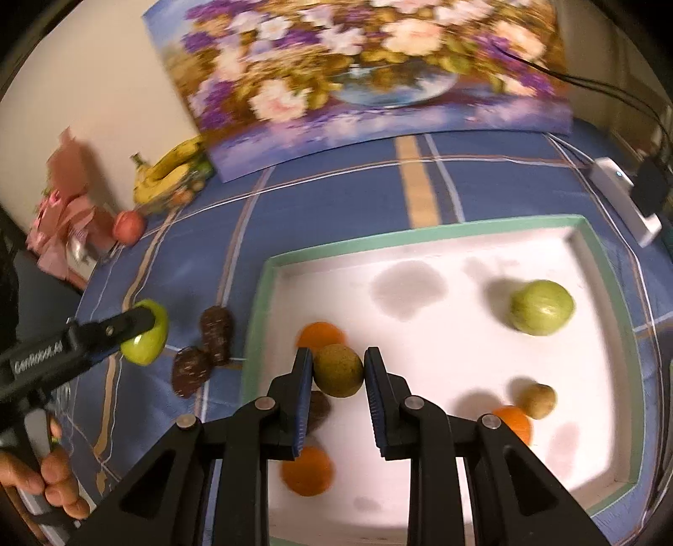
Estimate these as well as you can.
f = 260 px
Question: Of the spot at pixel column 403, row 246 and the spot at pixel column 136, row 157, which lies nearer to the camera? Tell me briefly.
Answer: That's the spot at pixel column 403, row 246.

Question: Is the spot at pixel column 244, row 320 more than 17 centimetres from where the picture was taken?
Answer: Yes

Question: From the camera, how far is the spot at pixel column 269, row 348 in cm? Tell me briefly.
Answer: Maybe 20.3 centimetres.

